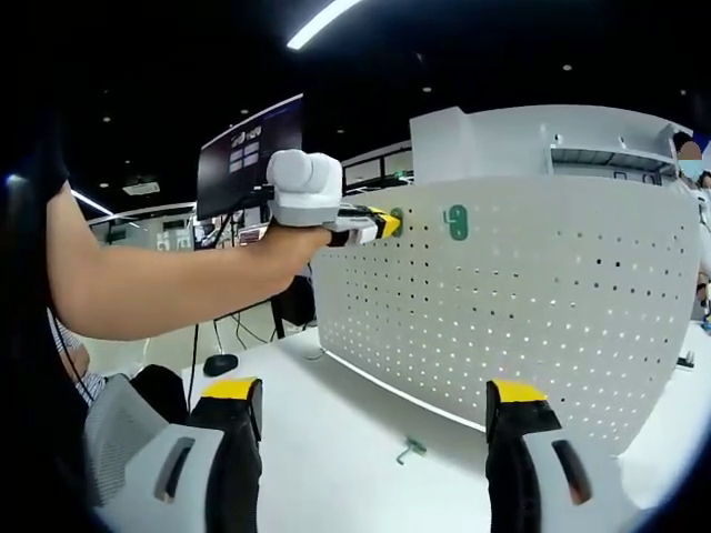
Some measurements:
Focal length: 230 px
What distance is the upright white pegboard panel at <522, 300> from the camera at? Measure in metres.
0.233

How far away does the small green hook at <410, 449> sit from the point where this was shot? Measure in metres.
0.273

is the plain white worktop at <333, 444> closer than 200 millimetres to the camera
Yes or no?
no

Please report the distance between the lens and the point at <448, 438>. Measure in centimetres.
28.3

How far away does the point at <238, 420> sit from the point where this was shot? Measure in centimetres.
6.4

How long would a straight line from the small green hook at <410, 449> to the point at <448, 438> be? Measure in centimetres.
6.2

